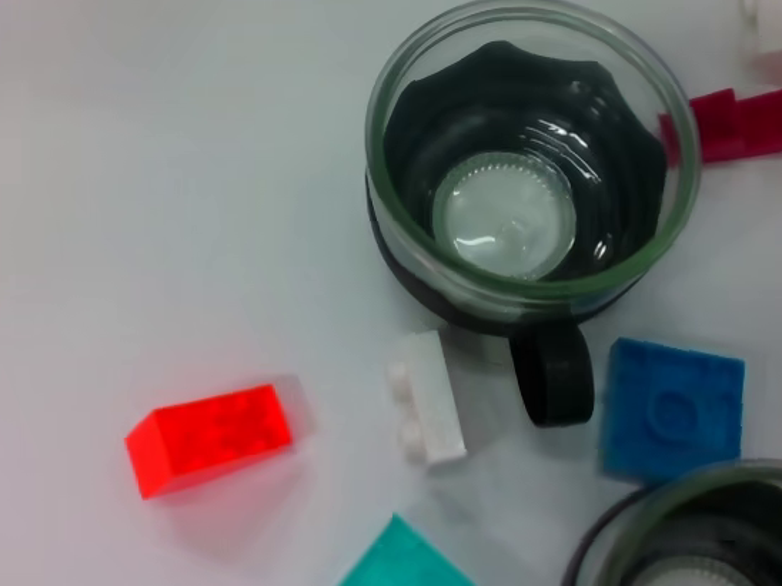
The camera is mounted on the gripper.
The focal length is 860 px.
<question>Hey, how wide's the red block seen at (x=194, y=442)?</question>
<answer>approximately 1.8 cm</answer>
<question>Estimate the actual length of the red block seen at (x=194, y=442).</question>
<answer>approximately 3.5 cm</answer>
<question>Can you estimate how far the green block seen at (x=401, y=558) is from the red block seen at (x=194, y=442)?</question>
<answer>approximately 5.3 cm</answer>
